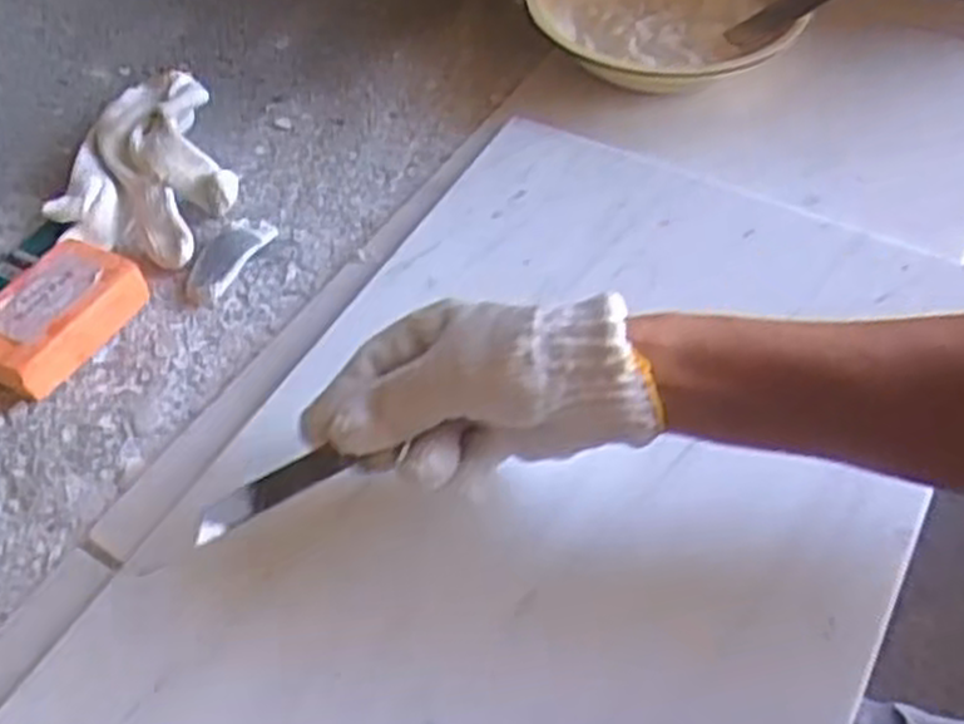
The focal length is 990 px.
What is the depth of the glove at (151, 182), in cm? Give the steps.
Endpoints: (190, 74), (87, 243)
True size: about 13.0 cm
Size in the image = sqrt((190 - 87)^2 + (243 - 74)^2) = 198 px
Distance from the camera = focal length * true size / size in the image = 990 * 13.0 / 198 = 65.0 cm
